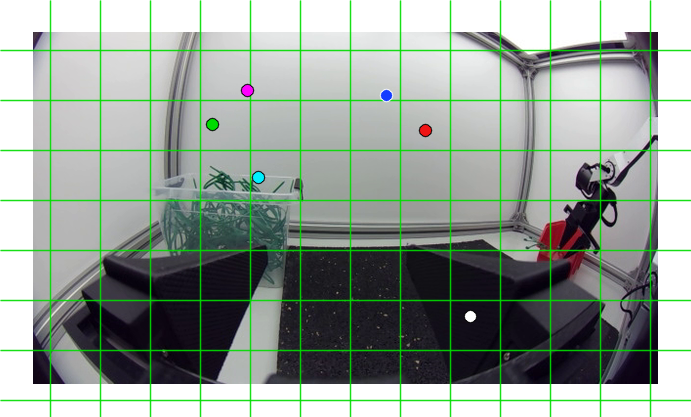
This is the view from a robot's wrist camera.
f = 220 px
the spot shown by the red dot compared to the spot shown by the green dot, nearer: The spot shown by the green dot.
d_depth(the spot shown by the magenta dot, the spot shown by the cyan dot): 7.4 cm.
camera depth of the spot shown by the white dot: 5.5 cm.
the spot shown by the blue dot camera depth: 59.6 cm.
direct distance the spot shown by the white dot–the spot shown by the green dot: 66.8 cm.
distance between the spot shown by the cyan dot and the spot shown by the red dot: 50.6 cm.
